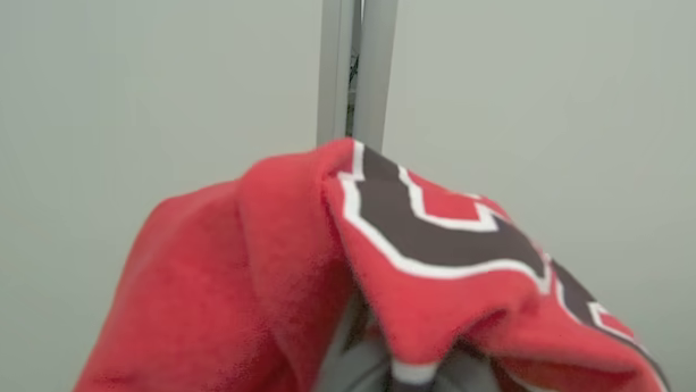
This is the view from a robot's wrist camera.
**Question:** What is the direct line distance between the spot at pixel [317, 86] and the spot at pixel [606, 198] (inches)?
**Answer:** 15.0 in

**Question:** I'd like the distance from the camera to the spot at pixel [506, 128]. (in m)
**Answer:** 0.627 m

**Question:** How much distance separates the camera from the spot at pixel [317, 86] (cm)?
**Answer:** 60.0 cm

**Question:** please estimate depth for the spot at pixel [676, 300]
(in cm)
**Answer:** 74.3 cm

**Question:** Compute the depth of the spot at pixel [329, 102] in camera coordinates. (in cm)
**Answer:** 60.8 cm

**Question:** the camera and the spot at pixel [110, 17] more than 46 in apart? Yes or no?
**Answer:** no

